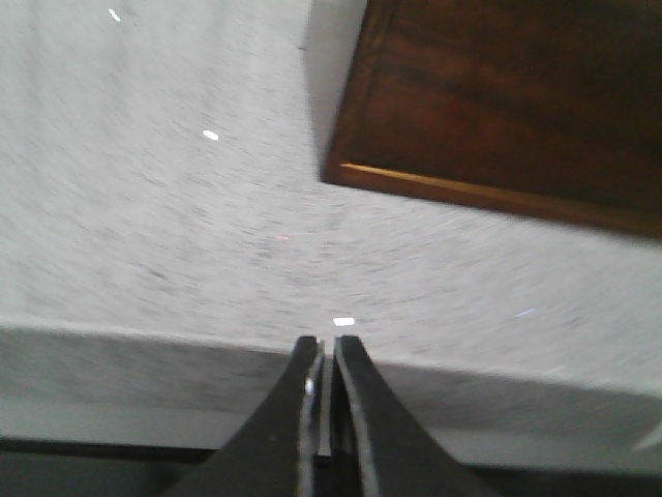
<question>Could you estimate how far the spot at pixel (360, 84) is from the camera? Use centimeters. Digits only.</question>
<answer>26.4</answer>
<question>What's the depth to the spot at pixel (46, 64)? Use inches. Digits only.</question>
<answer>13.5</answer>
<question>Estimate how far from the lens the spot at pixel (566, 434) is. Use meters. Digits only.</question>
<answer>0.235</answer>
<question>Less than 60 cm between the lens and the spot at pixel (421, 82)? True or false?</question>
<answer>True.</answer>
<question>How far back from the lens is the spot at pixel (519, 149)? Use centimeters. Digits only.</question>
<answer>29.2</answer>
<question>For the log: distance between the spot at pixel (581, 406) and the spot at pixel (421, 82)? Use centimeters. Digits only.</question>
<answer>17.1</answer>
